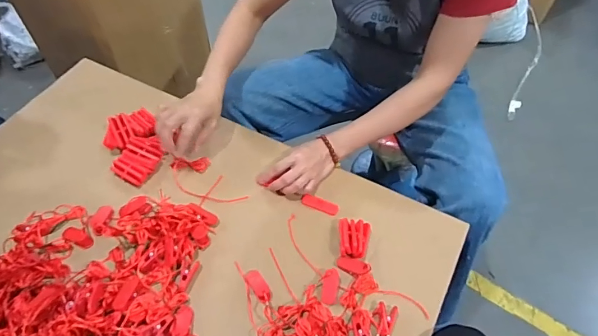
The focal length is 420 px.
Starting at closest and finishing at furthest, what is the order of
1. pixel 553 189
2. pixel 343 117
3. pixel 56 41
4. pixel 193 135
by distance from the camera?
1. pixel 193 135
2. pixel 343 117
3. pixel 56 41
4. pixel 553 189

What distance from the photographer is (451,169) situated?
2.378 ft

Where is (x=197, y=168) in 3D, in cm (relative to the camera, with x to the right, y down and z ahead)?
(-17.5, 0.0, 71.9)

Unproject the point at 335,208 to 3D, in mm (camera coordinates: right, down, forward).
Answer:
(60, 67, 682)

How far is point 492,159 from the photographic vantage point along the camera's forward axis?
28.96 inches

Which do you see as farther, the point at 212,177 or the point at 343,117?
the point at 343,117

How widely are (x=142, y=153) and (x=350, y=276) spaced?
0.402 meters

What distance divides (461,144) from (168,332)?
56.5cm

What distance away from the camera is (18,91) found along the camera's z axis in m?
1.483

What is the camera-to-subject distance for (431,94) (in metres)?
0.689

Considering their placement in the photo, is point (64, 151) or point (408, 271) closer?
point (408, 271)

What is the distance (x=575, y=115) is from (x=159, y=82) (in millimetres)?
1378

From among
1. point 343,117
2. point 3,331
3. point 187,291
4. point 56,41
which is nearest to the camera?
point 3,331

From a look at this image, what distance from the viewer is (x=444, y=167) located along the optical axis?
0.742m

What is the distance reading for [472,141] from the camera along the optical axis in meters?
0.740

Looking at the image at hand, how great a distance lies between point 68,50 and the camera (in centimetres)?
105.6

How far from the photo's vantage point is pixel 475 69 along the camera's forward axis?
175.8 centimetres

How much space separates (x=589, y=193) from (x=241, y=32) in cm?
134.9

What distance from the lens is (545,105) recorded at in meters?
1.508

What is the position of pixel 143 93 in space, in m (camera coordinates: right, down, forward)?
(-0.304, -0.146, 0.814)

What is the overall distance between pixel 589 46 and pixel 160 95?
5.694 ft

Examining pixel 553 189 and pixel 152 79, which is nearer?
pixel 152 79

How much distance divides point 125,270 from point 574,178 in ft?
4.989
